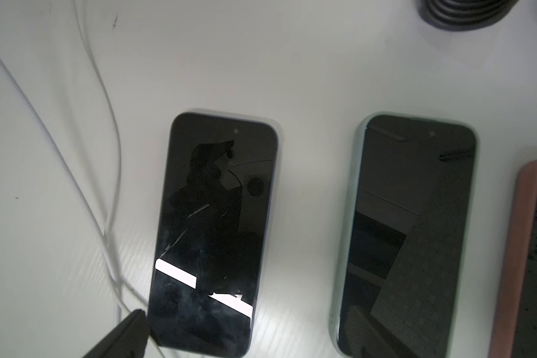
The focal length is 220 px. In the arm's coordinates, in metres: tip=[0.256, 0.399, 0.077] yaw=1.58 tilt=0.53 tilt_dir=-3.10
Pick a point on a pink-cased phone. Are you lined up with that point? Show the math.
Pink-cased phone: at (507, 334)
Going straight down, the gripper lands at: (248, 281)
Error right in the image ≈ 0.164 m
Error up in the image ≈ -0.028 m
Image right, in the arm's axes = (cos(yaw), sin(yaw)) = (cos(1.58), sin(1.58)) = (-0.009, 1.000)
Image up, in the arm's axes = (-sin(yaw), cos(yaw)) = (-1.000, -0.009)
Move = error right * image right + error up * image up = 0.164 * (-0.009, 1.000) + (-0.028) * (-1.000, -0.009) = (0.027, 0.164) m
Target = tip + move = (0.256, 0.399) + (0.027, 0.164) = (0.283, 0.563) m
Distance to move = sqrt(0.027^2 + 0.164^2) = 0.166 m
Lined up (within 0.02 m)? 0.166 >= 0.02, so no
